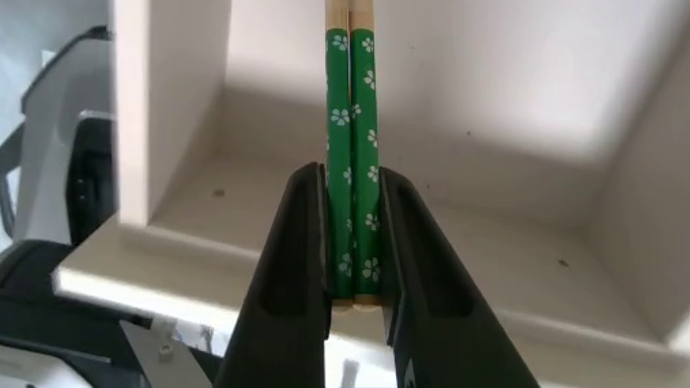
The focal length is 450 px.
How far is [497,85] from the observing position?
351 mm

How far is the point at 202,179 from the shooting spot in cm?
32.7

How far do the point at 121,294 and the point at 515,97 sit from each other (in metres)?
0.309

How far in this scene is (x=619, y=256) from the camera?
32.9 cm

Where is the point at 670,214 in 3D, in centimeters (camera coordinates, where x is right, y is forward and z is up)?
(20.6, 29.6, -1.3)

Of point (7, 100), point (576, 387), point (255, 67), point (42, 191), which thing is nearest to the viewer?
point (576, 387)

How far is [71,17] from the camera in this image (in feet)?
2.214

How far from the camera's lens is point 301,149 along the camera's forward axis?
375 millimetres

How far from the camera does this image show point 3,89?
75.7 cm

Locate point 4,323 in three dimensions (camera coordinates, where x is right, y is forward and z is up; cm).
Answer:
(-25.7, 32.0, -9.8)

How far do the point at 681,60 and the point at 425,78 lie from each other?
0.169 metres

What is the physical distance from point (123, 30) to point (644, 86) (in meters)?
0.351

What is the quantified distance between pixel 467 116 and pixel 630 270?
0.514 feet

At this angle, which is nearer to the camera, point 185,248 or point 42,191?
point 185,248

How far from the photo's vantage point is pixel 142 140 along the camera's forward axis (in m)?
0.235

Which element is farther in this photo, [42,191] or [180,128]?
[42,191]

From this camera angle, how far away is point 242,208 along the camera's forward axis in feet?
1.003

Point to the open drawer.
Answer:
(502, 98)
